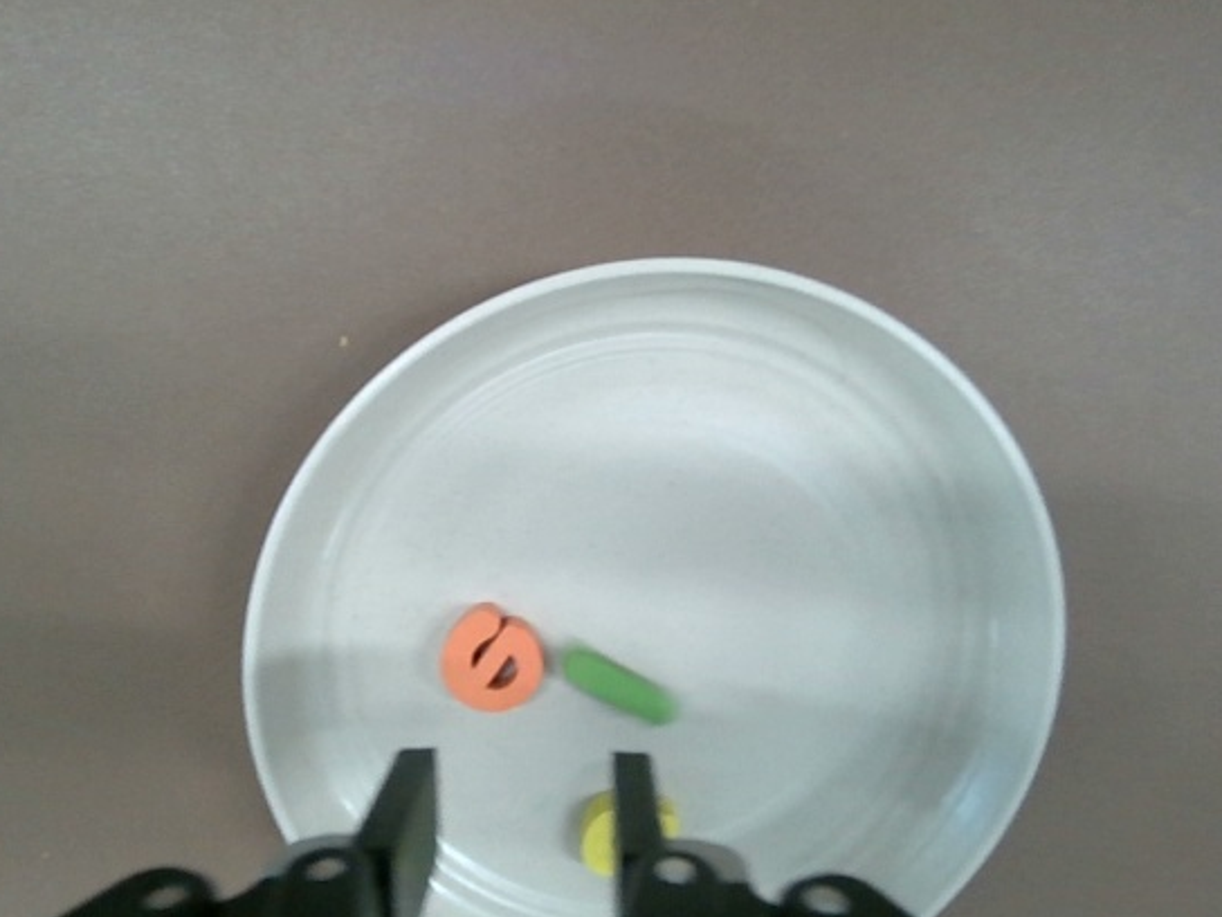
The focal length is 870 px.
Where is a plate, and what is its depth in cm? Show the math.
Position in the image: (805, 486)
Endpoints: (249, 745), (1045, 506)
Apparent size = √((1045 - 249)² + (745 - 506)²) = 831 px
Physical size ≈ 19.5 cm
Depth = focal length × physical size / apparent size = 870 × 19.5 / 831 = 20.4 cm
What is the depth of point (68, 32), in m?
0.194
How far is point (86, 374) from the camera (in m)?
0.209
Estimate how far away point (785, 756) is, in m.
0.235
